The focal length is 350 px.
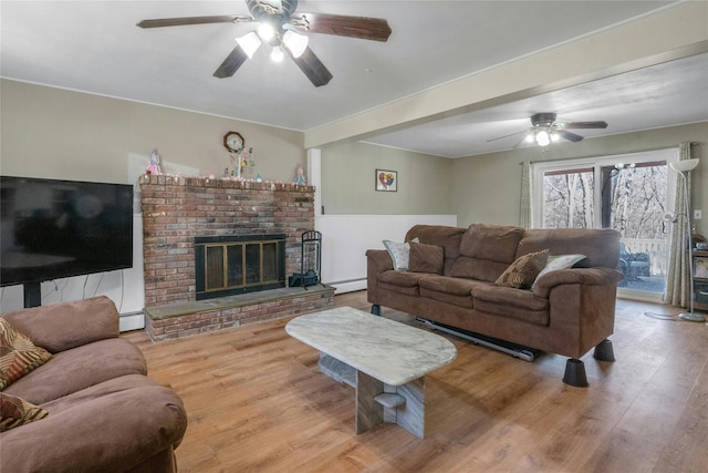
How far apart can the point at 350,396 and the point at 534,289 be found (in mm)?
1600

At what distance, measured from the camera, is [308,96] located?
3.49 metres

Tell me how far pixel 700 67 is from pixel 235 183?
4.38 metres

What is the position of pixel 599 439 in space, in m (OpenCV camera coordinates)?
(1.29, 1.07, 1.86)

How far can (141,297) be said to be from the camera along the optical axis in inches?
145

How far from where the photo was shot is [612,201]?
516 cm

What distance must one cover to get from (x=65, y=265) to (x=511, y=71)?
3737mm

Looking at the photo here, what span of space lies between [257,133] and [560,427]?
4.20 metres

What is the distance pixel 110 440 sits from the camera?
942 millimetres

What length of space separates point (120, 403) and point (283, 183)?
12.0ft

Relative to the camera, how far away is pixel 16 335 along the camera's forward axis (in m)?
1.72

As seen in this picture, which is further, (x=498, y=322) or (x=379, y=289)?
(x=379, y=289)

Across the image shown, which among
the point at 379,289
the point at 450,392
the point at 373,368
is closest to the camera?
the point at 373,368

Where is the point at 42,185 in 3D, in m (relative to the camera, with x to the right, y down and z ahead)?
(-2.30, -0.38, 2.61)

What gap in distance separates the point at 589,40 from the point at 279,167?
350 centimetres

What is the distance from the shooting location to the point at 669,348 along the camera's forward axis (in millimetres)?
3096

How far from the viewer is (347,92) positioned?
336 centimetres

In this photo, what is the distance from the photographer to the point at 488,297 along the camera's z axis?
293cm

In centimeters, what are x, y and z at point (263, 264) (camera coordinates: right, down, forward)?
(-112, 34, 438)

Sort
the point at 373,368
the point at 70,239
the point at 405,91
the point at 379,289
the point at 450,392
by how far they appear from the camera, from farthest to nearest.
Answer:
the point at 379,289 → the point at 405,91 → the point at 70,239 → the point at 450,392 → the point at 373,368

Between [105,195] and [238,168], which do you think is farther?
[238,168]

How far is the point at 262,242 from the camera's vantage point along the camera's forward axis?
4336 millimetres

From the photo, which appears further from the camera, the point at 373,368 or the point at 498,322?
the point at 498,322
